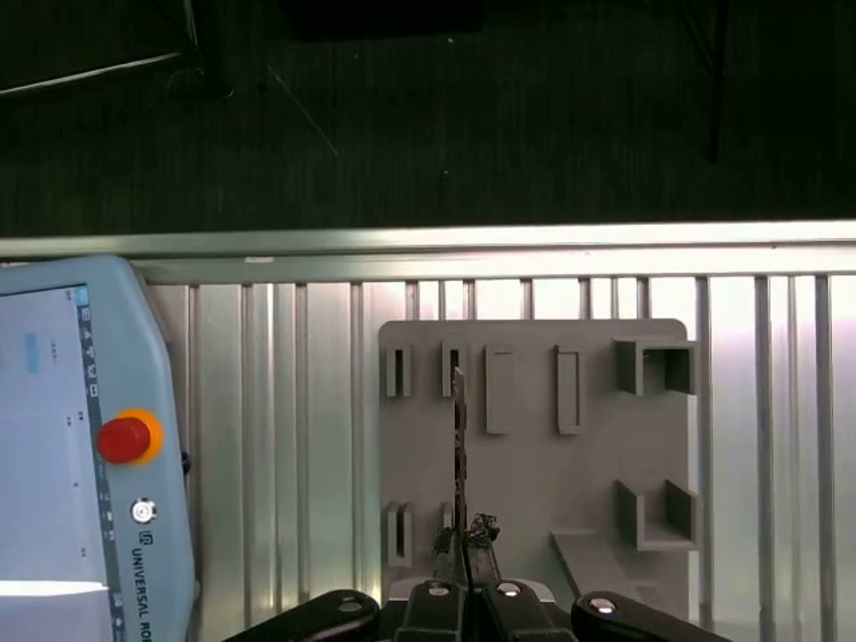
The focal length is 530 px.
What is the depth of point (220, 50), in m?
1.20
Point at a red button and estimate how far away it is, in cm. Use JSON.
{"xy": [123, 442], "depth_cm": 32.7}
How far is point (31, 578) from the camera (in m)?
0.35
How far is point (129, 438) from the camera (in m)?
0.33
